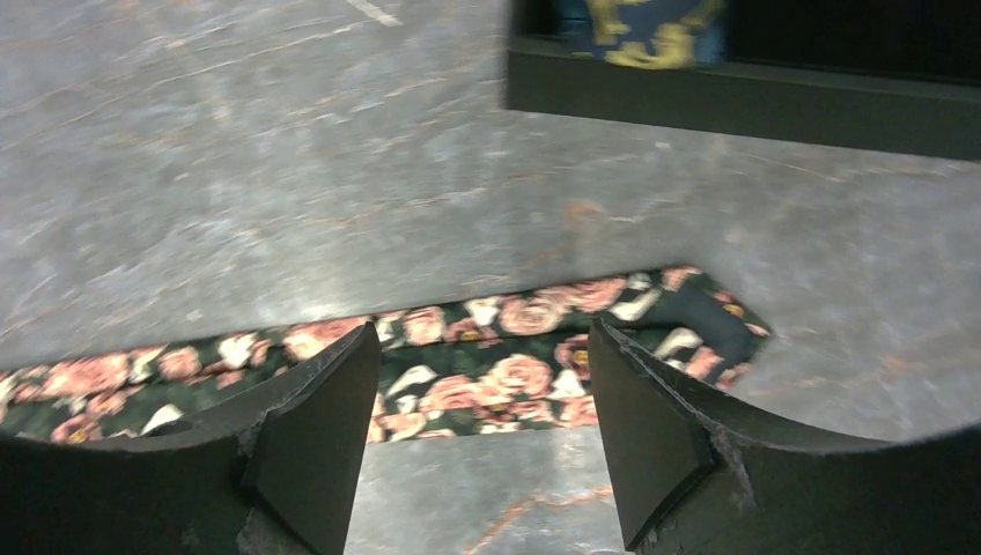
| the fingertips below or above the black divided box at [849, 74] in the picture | Below. |
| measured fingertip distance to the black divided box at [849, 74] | 6.2 inches. |
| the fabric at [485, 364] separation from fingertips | 4.2 inches. |
